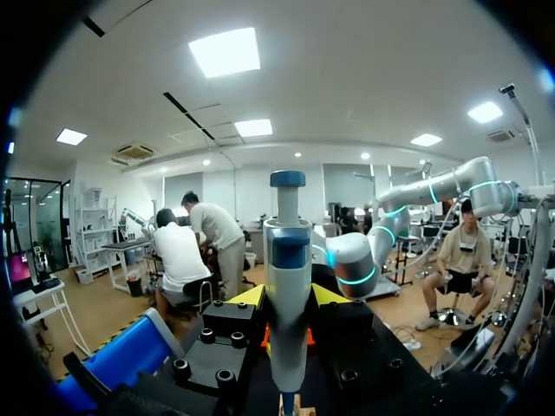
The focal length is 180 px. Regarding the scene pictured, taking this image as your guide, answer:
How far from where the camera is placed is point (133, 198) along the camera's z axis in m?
3.931

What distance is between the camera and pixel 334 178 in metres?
5.457

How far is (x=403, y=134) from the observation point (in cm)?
301.7

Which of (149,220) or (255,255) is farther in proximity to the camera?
(255,255)

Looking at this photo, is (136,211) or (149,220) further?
(136,211)

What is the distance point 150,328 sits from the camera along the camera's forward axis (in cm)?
17.3

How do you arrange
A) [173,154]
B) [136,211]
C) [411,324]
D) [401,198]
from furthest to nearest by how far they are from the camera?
[136,211] → [173,154] → [411,324] → [401,198]

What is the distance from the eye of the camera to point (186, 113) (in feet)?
6.784

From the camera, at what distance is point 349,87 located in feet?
5.802

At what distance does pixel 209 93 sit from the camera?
1717 millimetres

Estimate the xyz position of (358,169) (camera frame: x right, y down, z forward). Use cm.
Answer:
(231.6, -150.7, 545.8)

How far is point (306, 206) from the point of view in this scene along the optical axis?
17.680ft

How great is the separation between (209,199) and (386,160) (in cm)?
551.4

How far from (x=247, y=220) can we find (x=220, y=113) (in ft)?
11.262

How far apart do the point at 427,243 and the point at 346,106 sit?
8.254 feet

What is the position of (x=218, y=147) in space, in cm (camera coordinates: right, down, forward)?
(-148.6, -150.1, 363.5)

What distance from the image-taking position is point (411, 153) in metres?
3.868

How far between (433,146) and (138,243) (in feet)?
22.627

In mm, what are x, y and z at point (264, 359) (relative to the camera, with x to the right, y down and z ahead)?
(-60, 400, 400)

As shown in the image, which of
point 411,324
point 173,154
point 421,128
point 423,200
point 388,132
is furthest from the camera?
point 173,154

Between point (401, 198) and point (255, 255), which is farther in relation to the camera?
point (255, 255)

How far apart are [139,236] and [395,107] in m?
5.190

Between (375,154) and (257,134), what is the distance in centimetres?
308.7
